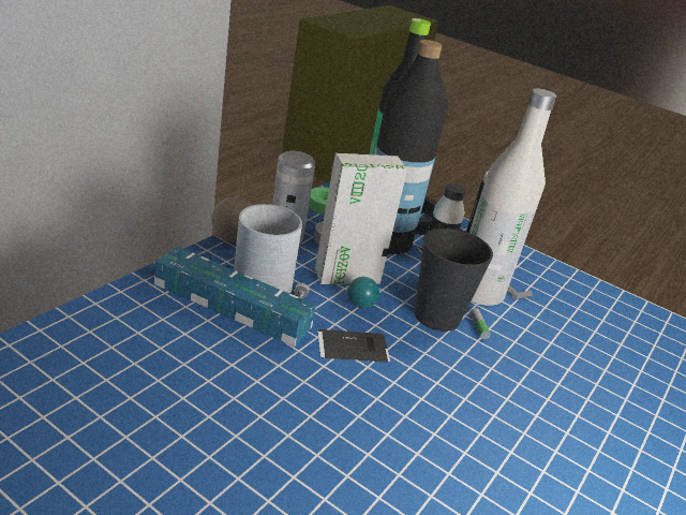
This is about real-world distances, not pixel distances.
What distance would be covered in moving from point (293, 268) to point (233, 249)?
13.6cm

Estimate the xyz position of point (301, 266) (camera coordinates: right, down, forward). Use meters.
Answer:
(-0.059, 0.013, 0.993)

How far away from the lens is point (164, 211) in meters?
1.460

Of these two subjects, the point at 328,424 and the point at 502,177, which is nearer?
the point at 328,424

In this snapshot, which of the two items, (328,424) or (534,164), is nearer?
(328,424)

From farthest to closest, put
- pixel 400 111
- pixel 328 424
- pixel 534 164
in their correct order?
pixel 400 111
pixel 534 164
pixel 328 424

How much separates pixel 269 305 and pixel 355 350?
0.390 ft

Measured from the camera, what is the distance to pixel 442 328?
91.6 cm

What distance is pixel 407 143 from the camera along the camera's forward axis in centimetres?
96.8

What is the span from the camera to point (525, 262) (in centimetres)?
111.5

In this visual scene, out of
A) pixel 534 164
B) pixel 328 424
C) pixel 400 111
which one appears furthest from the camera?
pixel 400 111

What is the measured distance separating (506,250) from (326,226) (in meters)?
0.246

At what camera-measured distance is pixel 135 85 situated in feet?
4.098

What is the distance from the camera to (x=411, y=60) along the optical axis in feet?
3.622

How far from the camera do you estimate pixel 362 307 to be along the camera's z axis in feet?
3.006

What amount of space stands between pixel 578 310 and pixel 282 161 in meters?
0.481

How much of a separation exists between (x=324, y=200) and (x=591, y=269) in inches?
74.17

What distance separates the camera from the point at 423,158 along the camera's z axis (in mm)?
985

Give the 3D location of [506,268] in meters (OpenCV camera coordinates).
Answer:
(0.226, 0.016, 0.961)

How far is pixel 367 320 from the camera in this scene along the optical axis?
2.990 feet

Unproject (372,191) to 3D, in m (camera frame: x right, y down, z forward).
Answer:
(0.038, -0.085, 0.899)

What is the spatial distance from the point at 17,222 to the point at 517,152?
821mm
